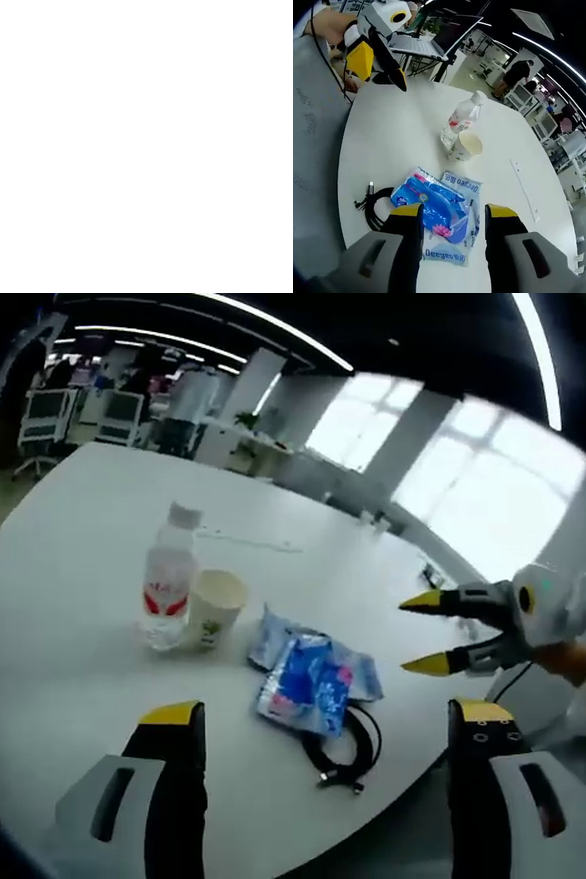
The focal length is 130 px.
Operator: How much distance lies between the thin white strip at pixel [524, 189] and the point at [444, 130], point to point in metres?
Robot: 0.387 m
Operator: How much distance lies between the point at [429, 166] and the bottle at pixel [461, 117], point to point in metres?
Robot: 0.141 m
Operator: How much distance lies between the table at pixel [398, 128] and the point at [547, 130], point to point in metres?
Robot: 2.714 m
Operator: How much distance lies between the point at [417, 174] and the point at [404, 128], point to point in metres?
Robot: 0.145 m
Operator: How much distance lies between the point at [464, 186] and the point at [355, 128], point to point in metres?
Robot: 0.319 m
